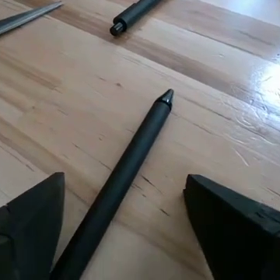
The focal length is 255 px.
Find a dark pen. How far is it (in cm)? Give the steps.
Location: (121, 175)
Edge pixels: (106, 182), (126, 193)
Size in the image = sqrt((126 - 106)^2 + (193 - 182)^2) = 23 px
True size ≈ 1.0 cm
Distance = focal length * true size / size in the image = 255 * 1.0 / 23 = 11.1 cm
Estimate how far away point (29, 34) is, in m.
0.177
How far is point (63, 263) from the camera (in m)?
0.092
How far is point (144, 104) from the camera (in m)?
0.143
